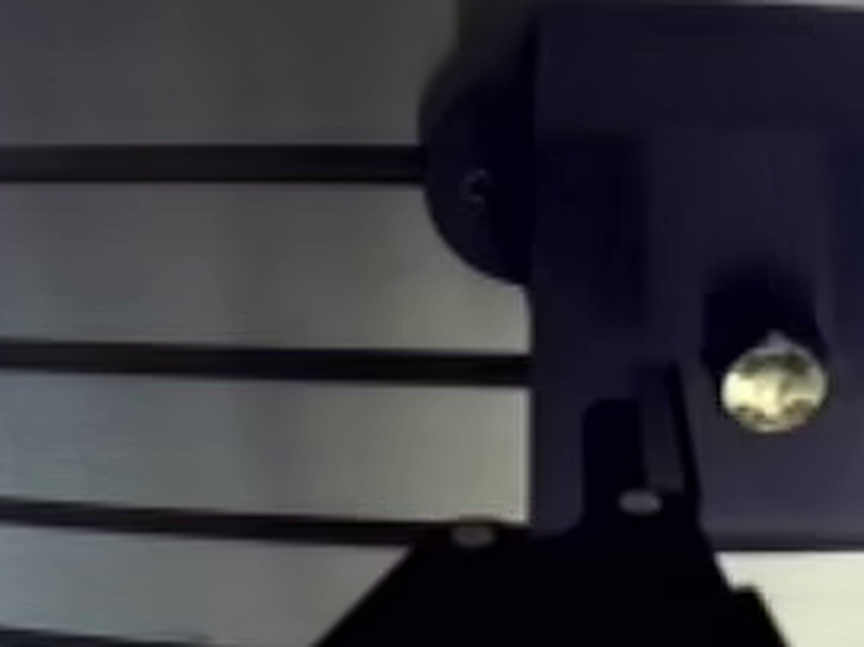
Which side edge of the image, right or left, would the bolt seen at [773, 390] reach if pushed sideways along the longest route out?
Left
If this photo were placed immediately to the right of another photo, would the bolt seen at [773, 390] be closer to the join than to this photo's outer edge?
No
